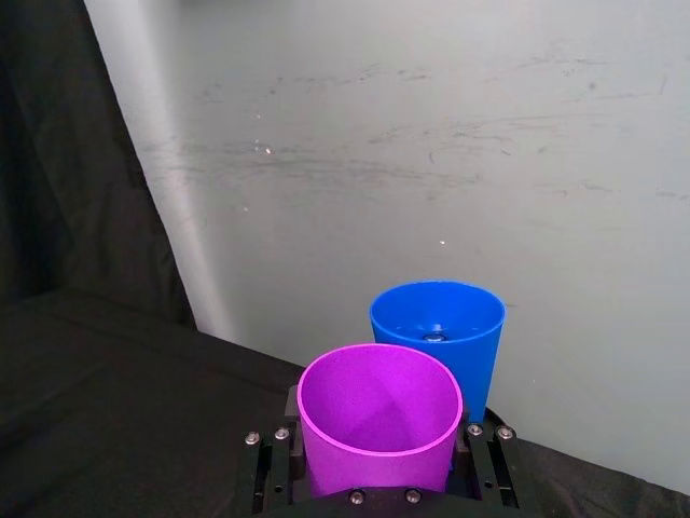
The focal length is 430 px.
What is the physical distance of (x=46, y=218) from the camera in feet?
2.43

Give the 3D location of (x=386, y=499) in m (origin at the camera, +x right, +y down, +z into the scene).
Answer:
(0.011, 0.060, 0.105)

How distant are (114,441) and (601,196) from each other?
1.925 ft

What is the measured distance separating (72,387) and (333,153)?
0.48 meters

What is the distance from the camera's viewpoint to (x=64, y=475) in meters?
0.36

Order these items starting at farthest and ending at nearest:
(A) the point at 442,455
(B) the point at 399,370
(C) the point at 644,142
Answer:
(C) the point at 644,142, (B) the point at 399,370, (A) the point at 442,455

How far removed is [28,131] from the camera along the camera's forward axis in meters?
0.70

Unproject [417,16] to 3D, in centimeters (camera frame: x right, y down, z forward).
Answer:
(9.4, -31.1, 53.9)

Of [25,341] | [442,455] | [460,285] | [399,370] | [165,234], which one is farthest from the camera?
[165,234]

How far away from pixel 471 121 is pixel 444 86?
0.06m

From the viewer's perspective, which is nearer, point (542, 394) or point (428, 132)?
point (428, 132)

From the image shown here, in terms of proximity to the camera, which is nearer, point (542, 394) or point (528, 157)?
point (528, 157)

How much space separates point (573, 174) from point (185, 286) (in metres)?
0.83

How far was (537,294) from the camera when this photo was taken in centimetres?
59.7

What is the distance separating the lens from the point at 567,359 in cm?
61.3

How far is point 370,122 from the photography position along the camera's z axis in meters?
0.63

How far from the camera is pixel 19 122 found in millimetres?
685

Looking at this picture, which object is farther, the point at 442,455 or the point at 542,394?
the point at 542,394

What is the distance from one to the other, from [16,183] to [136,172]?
193 millimetres

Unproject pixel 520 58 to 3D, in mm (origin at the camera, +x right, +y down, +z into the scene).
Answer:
(208, -237, 497)

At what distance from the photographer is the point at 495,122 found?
539 mm

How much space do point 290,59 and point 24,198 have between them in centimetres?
49.8

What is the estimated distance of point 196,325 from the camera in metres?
1.03
